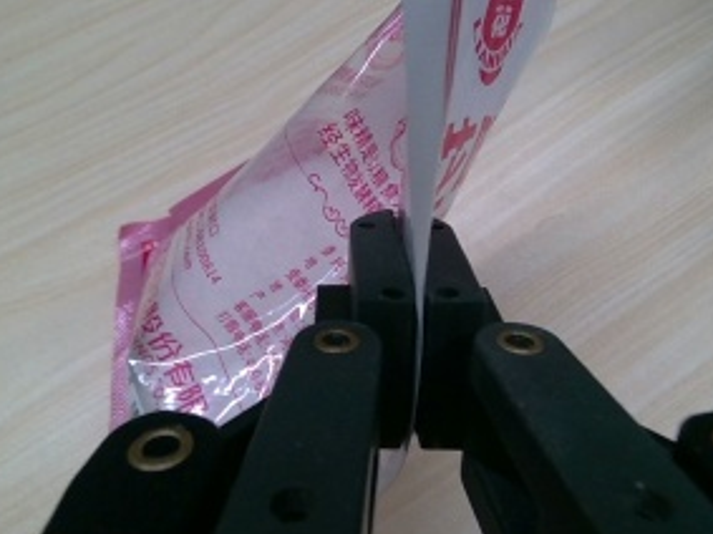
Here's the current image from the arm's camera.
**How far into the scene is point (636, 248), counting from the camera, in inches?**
about 8.0 in

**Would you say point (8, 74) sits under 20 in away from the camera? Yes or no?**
yes

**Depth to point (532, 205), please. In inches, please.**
about 8.5 in

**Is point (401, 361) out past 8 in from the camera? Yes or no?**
no

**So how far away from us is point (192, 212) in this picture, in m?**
about 0.223 m

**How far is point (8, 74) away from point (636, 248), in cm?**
about 29.8 cm

